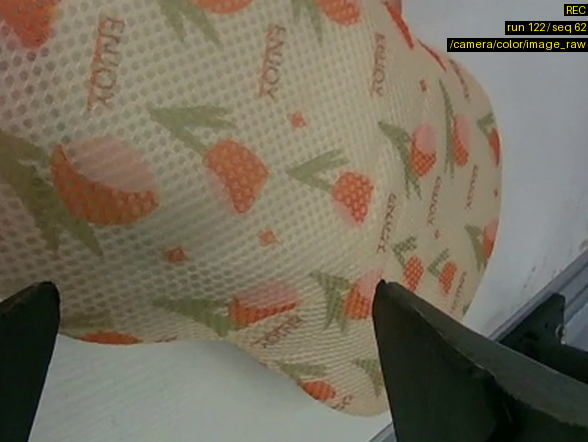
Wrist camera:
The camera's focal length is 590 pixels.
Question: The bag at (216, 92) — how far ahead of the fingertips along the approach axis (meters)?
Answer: 0.050 metres

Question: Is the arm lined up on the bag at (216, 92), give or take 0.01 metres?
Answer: no

